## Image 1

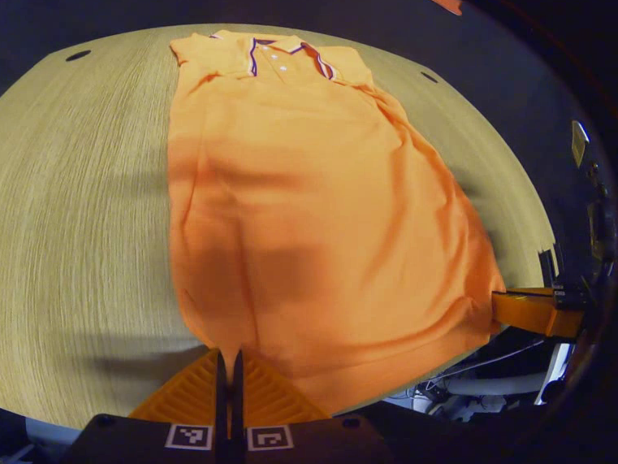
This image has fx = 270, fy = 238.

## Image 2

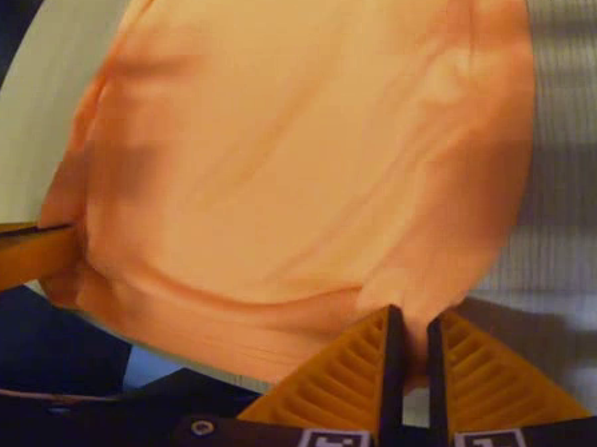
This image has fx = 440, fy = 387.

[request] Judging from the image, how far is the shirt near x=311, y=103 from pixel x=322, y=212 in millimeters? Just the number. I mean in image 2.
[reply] 58
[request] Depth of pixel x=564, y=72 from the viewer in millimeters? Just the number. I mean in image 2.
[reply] 129
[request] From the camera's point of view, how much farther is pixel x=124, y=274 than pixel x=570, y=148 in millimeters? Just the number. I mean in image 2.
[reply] 104
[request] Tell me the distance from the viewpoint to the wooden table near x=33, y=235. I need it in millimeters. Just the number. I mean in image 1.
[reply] 116
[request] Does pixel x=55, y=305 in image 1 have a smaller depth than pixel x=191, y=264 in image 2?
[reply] yes
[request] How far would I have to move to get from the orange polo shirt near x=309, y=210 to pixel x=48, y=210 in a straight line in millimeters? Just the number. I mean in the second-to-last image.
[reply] 217
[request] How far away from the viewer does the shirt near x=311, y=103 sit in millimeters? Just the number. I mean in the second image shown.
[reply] 187
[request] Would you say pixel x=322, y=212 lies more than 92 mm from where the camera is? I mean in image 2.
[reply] yes
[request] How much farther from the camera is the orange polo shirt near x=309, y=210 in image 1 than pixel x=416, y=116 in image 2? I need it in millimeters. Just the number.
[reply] 40
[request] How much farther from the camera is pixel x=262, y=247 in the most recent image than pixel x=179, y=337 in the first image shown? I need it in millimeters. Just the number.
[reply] 53
